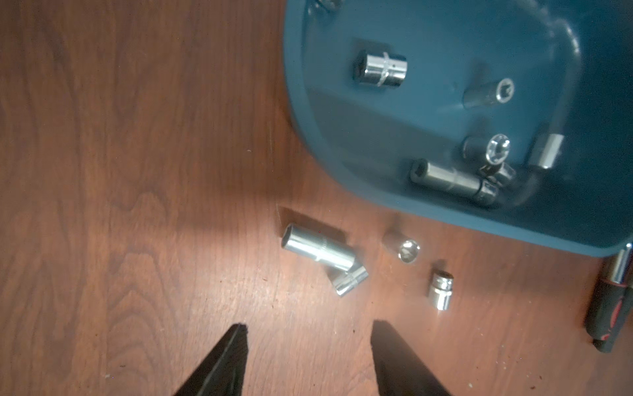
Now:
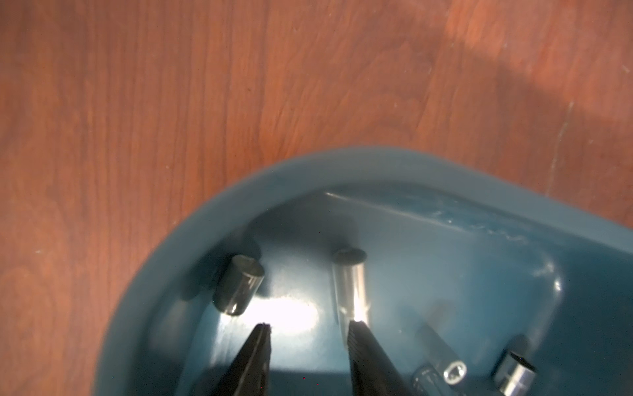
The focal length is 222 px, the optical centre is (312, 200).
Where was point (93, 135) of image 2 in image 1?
out of view
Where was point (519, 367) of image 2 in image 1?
[553, 135]
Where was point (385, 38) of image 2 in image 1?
out of view
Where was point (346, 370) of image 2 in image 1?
[412, 124]
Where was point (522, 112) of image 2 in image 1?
out of view
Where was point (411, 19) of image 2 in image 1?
out of view
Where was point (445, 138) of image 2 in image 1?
out of view
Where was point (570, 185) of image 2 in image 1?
out of view
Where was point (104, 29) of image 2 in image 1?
out of view
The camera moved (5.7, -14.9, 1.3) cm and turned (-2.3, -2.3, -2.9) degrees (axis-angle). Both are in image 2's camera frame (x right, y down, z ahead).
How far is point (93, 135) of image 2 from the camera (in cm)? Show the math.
In image 1: out of view, so can't triangulate
Depth by eye ≈ 8.7 cm
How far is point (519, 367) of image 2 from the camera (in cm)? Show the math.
In image 1: (553, 135)
Lens distortion: small, but non-square pixels can throw off triangulation
Depth by eye ≈ 15.1 cm
